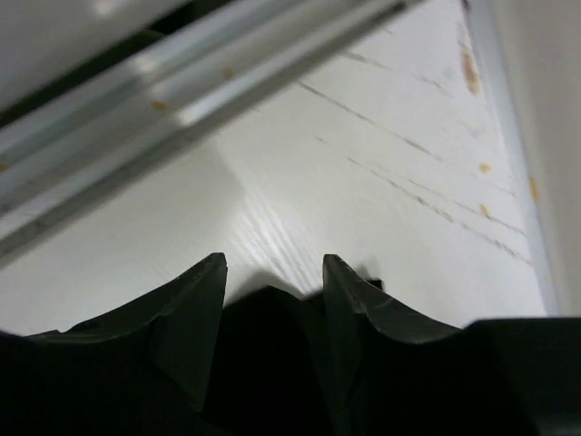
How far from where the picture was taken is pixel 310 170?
8.78 inches

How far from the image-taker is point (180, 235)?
20.6 cm

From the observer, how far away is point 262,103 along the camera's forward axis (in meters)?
0.20

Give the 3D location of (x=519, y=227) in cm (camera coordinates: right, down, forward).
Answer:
(20.0, 0.9, 29.9)

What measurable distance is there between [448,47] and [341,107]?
8.9 centimetres

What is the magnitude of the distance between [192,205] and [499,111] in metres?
0.24

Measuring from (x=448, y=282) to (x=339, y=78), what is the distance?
0.605ft

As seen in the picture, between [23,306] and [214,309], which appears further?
[23,306]

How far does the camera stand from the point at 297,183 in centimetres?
22.2

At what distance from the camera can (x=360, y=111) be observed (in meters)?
0.23

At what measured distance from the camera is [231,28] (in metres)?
0.22

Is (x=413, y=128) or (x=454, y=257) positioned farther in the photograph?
(x=454, y=257)

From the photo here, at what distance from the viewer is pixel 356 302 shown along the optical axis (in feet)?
0.30

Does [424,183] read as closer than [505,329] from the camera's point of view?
No

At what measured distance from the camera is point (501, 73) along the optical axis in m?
0.26

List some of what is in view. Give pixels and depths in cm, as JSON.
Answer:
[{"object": "metal rail", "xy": [182, 82], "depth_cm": 21.7}]

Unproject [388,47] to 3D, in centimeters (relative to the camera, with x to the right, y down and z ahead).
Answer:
(6.3, -10.6, 22.1)

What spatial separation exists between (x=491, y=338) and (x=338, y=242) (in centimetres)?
20.8
